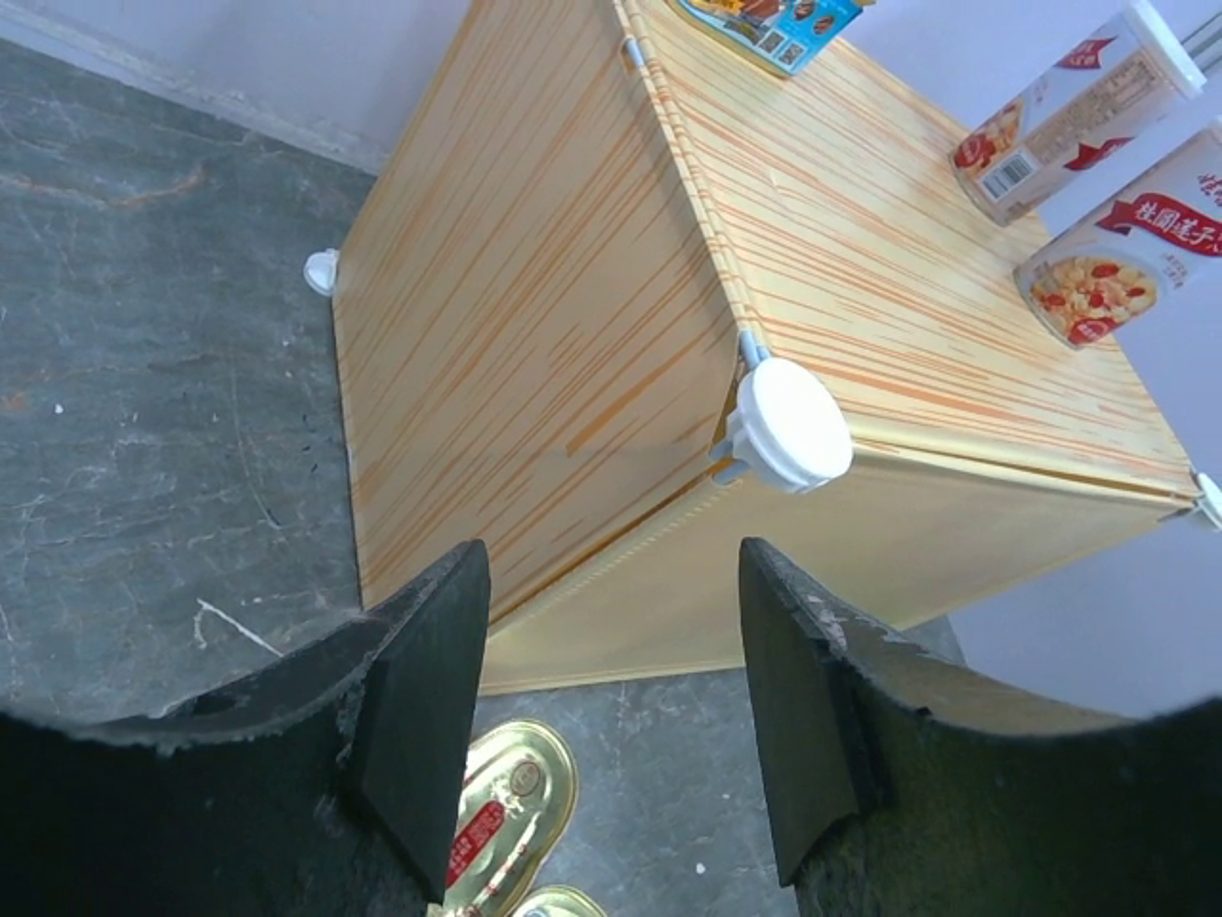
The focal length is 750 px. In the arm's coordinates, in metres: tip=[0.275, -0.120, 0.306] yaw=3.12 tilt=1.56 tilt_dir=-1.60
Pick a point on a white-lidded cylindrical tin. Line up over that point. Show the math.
White-lidded cylindrical tin: at (1152, 239)
Spot straight below the gripper: (231, 833)
Gap right in the image: about 0.294 m
Gap up in the image: about 0.257 m
Image right, in the arm's axes = (cos(yaw), sin(yaw)) = (cos(3.12), sin(3.12)) = (-1.000, 0.022)
Image up, in the arm's axes = (-sin(yaw), cos(yaw)) = (-0.022, -1.000)
Move = gap right * image right + gap up * image up = 0.294 * (-1.000, 0.022) + 0.257 * (-0.022, -1.000) = (-0.300, -0.251) m
Goal = tip + move = (0.275, -0.120) + (-0.300, -0.251) = (-0.025, -0.371) m
Distance to move = sqrt((-0.300)^2 + (-0.251)^2) = 0.391 m
Lined up already (within 0.02 m)? 0.391 >= 0.02, so no
